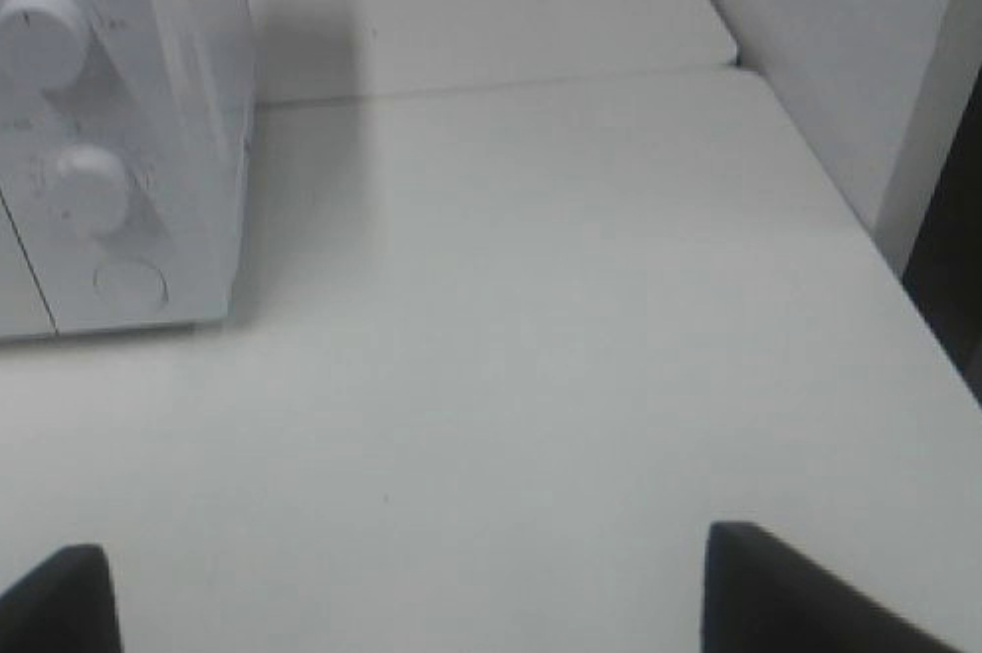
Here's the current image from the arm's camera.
**Checking alignment with the microwave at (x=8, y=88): does the arm go left or right?**
Left.

**Report the microwave's offset above or below the gripper's aim line in the gripper frame. Measure in centimetres.**
2.1 centimetres up.

**From the camera, how far is the round button at (x=40, y=24) (centimetres)?**
40.6 centimetres.

**The microwave — how far ahead of the fingertips along the approach axis (centimetres)?**
35.4 centimetres.

**Operator check: the round button at (x=40, y=24) left or right of TCP?**
Left.

